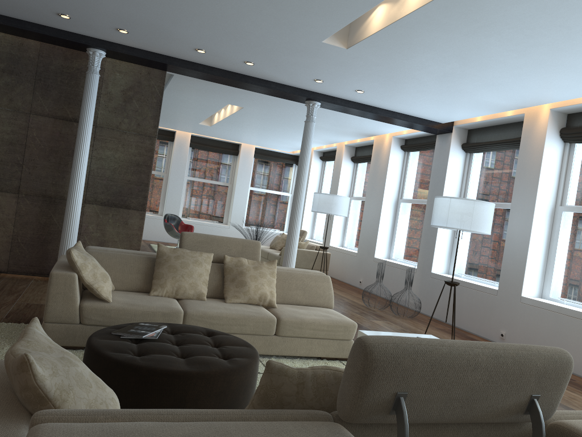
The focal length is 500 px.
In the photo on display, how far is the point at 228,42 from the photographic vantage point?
5480 mm

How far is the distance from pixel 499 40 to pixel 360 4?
129cm

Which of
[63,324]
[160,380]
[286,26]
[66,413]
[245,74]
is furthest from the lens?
[245,74]

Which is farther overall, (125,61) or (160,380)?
(125,61)

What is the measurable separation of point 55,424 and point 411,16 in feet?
13.0

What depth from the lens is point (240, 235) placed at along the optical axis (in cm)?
1426

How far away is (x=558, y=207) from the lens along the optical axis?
628 cm

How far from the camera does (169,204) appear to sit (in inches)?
533

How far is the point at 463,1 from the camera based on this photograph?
3.73 metres

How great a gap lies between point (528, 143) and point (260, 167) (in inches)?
361

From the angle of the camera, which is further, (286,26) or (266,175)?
(266,175)

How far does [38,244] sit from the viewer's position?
6.36 meters

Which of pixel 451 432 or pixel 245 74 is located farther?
pixel 245 74

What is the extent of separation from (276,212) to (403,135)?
6.33 meters

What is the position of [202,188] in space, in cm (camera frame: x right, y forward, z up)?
(-250, 1414, 84)

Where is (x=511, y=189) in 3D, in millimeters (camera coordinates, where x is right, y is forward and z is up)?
(3104, 7103, 404)

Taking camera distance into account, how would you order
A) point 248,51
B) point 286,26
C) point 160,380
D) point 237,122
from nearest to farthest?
point 160,380 < point 286,26 < point 248,51 < point 237,122

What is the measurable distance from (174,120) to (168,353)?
9.47 m

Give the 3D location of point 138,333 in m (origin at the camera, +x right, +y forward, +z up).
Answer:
(-0.94, 3.12, -0.71)

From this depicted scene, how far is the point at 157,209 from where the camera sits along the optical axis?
45.1 ft

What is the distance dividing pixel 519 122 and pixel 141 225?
538 centimetres

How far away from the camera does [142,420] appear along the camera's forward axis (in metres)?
1.28

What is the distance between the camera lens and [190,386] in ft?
8.70
